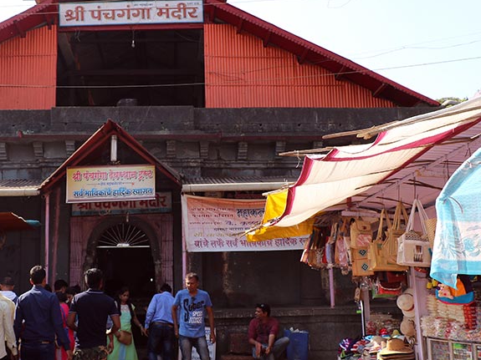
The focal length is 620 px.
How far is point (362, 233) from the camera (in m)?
7.59
